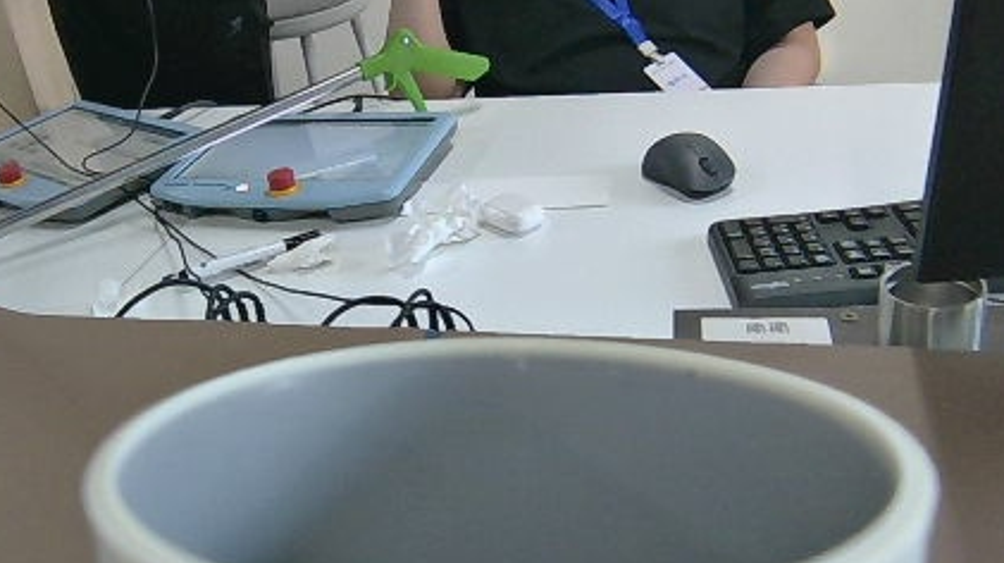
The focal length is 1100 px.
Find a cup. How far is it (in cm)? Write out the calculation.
Position in the image: (926, 316)
Edges: (927, 346), (934, 282)
Size in pixels = √((934 − 927)² + (346 − 282)²) = 64 px
Actual size ≈ 3.7 cm
Depth = focal length × actual size ÷ size in pixels = 1100 × 3.7 ÷ 64 = 63.6 cm
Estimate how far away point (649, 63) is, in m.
1.442
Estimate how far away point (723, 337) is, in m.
0.725
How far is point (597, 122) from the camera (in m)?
1.260
